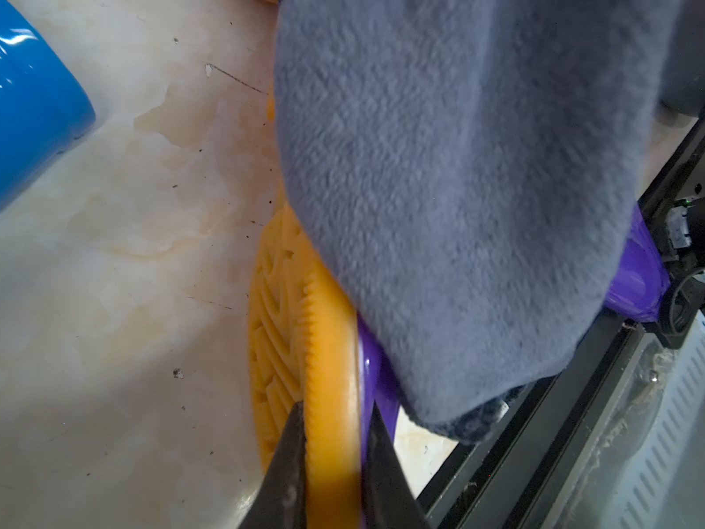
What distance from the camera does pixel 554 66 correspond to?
0.059 meters

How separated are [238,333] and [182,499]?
62 millimetres

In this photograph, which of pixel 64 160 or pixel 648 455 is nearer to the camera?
pixel 64 160

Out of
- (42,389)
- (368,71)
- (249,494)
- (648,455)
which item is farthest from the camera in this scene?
(648,455)

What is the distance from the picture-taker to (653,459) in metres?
0.227

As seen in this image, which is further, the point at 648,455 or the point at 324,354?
the point at 648,455

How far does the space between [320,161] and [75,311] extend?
0.397 ft

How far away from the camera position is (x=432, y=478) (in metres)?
0.161

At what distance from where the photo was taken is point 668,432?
0.784 feet

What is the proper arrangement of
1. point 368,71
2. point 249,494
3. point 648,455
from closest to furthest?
point 368,71 → point 249,494 → point 648,455

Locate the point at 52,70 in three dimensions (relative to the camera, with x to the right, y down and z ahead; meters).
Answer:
(-0.105, -0.063, 0.092)

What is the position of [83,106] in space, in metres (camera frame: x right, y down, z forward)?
(-0.105, -0.058, 0.104)

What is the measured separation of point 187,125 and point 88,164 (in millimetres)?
45

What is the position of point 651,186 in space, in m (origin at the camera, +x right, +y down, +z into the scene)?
(0.279, -0.069, 0.300)

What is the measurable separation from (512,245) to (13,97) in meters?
0.159

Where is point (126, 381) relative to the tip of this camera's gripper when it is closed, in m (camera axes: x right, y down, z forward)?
(-0.083, -0.003, 0.017)

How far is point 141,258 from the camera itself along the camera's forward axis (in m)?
0.121

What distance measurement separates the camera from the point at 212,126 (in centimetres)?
14.2

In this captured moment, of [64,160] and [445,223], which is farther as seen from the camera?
[64,160]

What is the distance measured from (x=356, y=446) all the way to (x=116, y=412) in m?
0.105

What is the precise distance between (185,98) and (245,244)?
7.6cm

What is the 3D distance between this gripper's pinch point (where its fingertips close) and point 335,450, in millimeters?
33

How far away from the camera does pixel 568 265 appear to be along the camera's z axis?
6.9 centimetres

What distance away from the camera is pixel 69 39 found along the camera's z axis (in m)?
0.122

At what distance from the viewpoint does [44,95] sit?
0.094 m

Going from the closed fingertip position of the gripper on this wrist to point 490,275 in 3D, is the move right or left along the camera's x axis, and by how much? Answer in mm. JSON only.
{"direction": "right", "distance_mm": 40}

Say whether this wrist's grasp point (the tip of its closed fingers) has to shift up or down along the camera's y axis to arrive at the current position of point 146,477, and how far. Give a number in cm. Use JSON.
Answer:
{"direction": "down", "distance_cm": 3.1}
